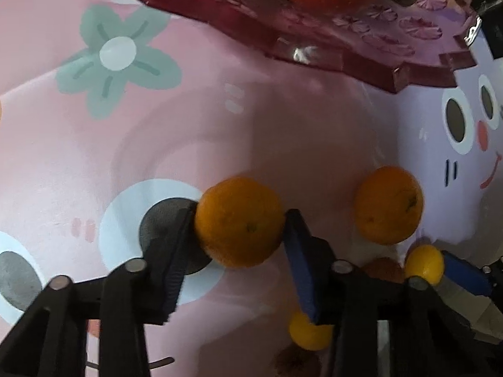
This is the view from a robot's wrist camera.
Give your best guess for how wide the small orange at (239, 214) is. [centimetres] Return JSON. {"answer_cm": 3.8}
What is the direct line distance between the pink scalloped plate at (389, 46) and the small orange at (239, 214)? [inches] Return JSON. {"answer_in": 4.1}
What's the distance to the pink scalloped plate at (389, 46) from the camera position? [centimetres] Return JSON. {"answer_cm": 10.2}
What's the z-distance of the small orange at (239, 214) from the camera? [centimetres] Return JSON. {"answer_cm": 10.4}
